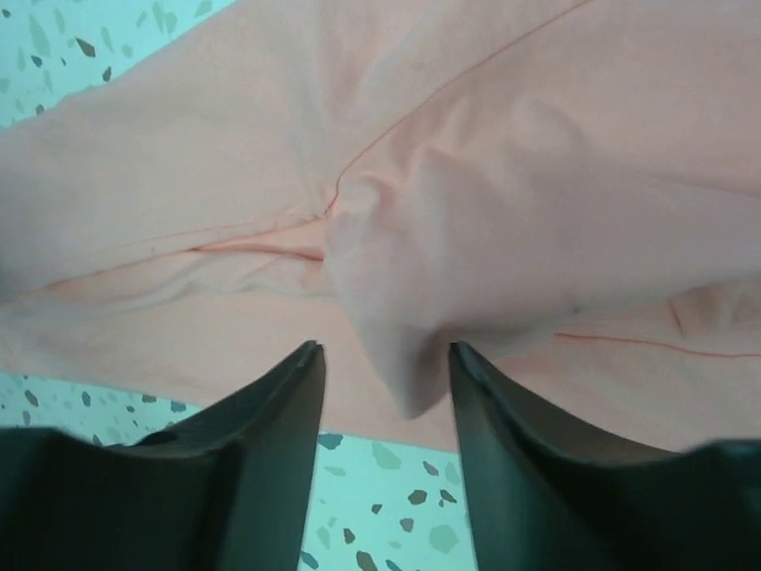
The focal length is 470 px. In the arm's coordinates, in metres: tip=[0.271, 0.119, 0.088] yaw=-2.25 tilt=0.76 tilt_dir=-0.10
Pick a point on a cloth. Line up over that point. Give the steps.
Cloth: pixel (389, 179)
Going straight down, the gripper lands at: (419, 325)
Gap right in the image: about -0.026 m
Gap up in the image: about 0.051 m
Image right, in the arm's axes = (cos(yaw), sin(yaw)) = (cos(-2.25), sin(-2.25)) = (-0.628, -0.778)
Image up, in the arm's axes = (-sin(yaw), cos(yaw)) = (0.778, -0.628)
Move = gap right * image right + gap up * image up = -0.026 * (-0.628, -0.778) + 0.051 * (0.778, -0.628) = (0.056, -0.012) m
Target = tip + move = (0.271, 0.119) + (0.056, -0.012) = (0.327, 0.107) m
Length of the move = sqrt(0.056^2 + (-0.012)^2) = 0.057 m
Lined up already (within 0.02 m)? 0.057 >= 0.02, so no
